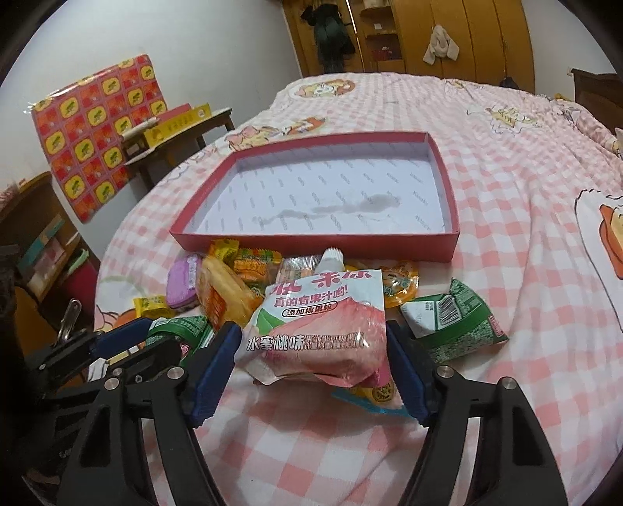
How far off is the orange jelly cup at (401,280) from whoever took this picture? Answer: 15.6 cm
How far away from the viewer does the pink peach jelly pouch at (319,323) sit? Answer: 10.3 cm
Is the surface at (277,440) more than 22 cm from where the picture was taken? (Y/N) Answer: N
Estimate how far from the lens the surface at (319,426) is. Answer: 10.9 cm
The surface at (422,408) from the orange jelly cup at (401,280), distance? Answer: 10.3 cm
